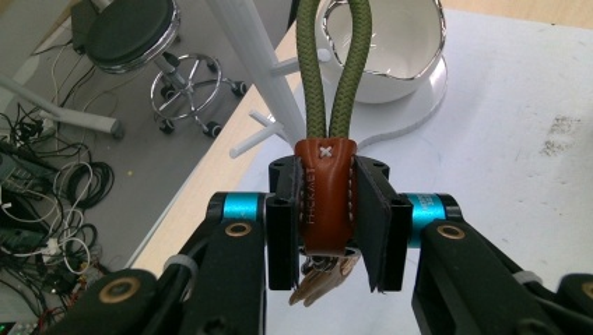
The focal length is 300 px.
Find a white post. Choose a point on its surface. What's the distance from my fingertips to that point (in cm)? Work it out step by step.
Where the fingertips would meet: at (324, 184), depth ≈ 11.2 cm
White post: at (252, 56), depth ≈ 16.5 cm
Forward = object depth − fingertip depth = 16.5 − 11.2 = 5.3 cm
Right of the fingertips ≈ -3.4 cm
Down from the fingertips ≈ -6.7 cm
Total distance = √(forward² + right² + down²) = √(5.3² + (-3.4)² + (-6.7)²) = 9.2 cm
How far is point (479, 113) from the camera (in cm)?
33.6
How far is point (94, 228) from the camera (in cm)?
120.7
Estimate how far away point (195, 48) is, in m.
1.509
